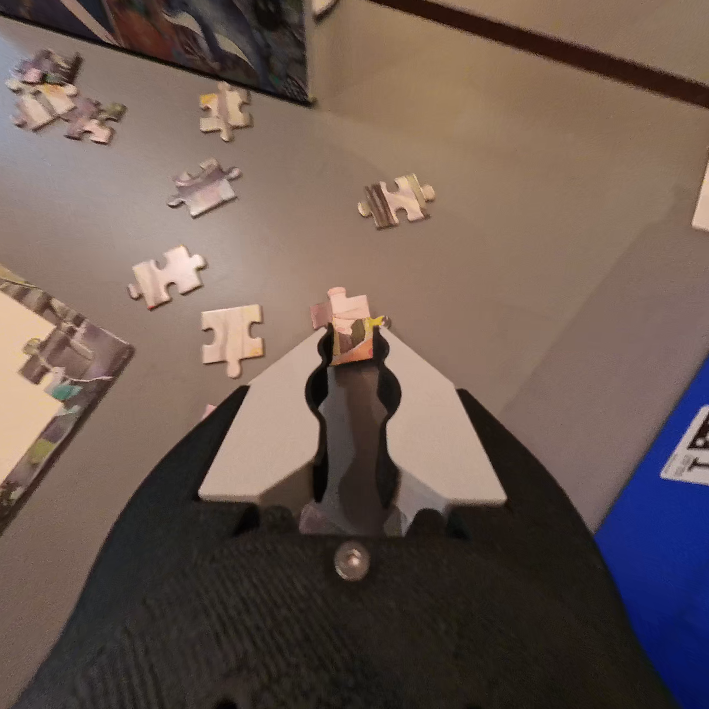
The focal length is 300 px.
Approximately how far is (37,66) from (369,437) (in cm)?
35.6

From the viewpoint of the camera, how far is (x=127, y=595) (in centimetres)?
4.9

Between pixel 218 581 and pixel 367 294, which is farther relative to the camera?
pixel 367 294

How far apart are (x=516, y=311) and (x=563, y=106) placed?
153mm

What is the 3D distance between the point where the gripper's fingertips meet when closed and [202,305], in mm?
93

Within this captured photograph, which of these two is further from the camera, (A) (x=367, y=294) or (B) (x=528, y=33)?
(B) (x=528, y=33)

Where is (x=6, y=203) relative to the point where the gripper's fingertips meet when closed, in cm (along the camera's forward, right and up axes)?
(4.2, -22.8, 8.4)

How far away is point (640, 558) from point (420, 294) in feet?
0.479

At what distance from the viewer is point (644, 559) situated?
0.113 m

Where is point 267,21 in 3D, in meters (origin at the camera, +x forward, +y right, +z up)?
(0.176, -0.051, 0.197)

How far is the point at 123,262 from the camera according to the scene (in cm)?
18.3

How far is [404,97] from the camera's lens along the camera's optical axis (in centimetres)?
20.6

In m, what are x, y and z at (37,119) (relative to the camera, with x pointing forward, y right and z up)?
(0.210, -0.224, 0.166)

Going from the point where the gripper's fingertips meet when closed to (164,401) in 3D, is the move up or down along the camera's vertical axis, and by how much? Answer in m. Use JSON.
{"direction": "down", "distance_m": 0.040}

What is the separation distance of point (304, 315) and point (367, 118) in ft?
0.481

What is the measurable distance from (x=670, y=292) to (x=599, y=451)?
102 mm

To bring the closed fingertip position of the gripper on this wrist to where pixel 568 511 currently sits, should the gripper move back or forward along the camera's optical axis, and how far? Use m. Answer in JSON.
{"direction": "back", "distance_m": 0.091}

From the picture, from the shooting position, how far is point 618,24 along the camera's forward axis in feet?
0.702

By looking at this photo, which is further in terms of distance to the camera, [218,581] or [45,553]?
[45,553]

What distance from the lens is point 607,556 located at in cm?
12.7

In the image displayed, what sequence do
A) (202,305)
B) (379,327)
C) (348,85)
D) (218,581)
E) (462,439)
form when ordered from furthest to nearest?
(348,85), (202,305), (379,327), (462,439), (218,581)

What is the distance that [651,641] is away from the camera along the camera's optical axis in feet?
0.306

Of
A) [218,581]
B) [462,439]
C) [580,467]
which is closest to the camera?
[218,581]

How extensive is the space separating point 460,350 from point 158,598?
0.504 feet

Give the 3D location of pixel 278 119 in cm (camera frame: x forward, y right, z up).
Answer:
(20.5, -5.2, 16.2)

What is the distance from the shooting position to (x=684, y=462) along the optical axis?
12.7 cm

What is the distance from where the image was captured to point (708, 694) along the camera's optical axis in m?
0.076
